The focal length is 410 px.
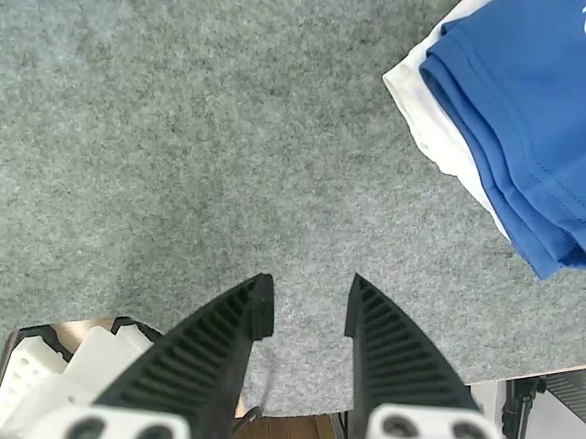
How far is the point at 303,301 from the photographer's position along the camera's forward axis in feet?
0.860

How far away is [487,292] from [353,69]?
6.73 inches

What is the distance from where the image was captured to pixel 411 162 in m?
0.244

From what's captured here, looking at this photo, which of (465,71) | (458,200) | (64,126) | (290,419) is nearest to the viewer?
(465,71)

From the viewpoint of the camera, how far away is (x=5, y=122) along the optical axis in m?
0.211

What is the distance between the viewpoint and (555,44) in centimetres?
19.8

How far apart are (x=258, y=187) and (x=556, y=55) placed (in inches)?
6.46

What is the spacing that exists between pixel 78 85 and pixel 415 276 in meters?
0.222

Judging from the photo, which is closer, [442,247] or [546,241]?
[546,241]

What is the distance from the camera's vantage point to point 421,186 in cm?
25.0

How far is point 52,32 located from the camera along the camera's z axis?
0.202m

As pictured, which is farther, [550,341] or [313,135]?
[550,341]

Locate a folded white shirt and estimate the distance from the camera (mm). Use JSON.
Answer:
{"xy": [440, 137], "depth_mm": 221}

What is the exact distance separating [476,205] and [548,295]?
9.0 cm

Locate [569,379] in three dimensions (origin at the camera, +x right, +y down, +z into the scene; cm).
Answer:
(60.9, 36.3, 94.0)

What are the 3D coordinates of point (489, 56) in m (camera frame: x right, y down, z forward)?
(0.087, -0.076, 0.193)

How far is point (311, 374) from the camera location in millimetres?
278

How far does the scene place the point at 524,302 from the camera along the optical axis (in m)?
0.284
